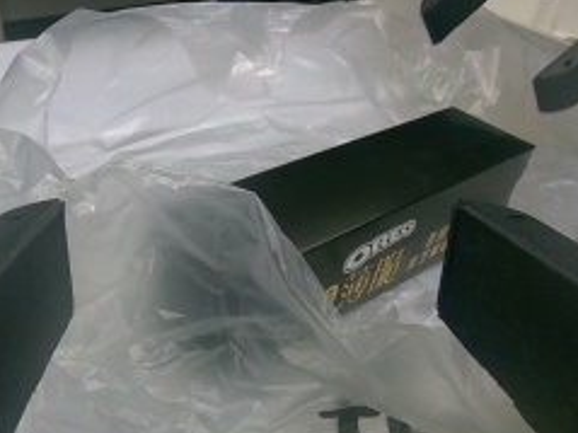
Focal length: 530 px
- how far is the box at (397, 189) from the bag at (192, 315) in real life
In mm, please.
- 108 millimeters
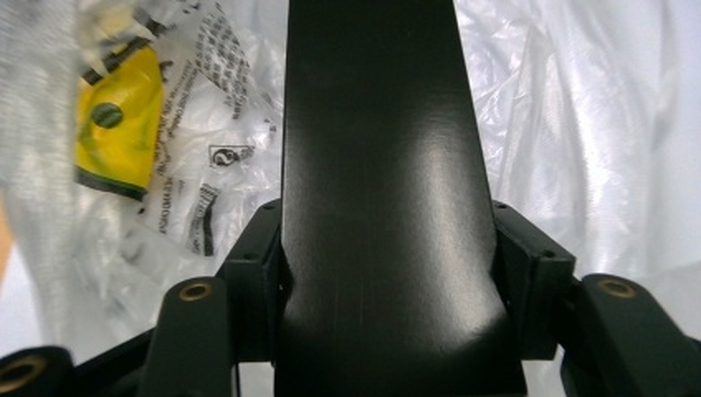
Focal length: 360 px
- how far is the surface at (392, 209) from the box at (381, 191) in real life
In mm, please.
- 5 millimeters
